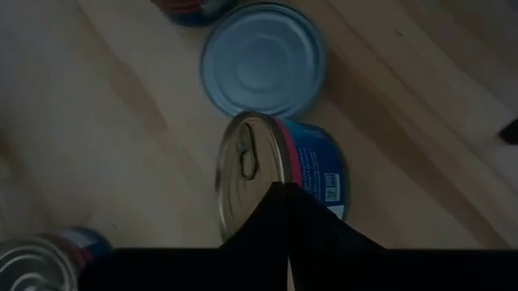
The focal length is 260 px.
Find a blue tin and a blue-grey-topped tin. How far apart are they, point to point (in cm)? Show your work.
Blue tin: at (189, 12), depth ~ 19.5 cm
Blue-grey-topped tin: at (263, 57), depth ~ 17.4 cm
Offset across the image ~ 6.8 cm
Depth offset = 19.5 - 17.4 = 2.1 cm
Distance = sqrt(offset across the image**2 + depth offset**2) = sqrt(6.8**2 + 2.1**2) = 7.1 cm
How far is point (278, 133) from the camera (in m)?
0.126
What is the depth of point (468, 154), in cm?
18.3
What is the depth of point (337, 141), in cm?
19.5
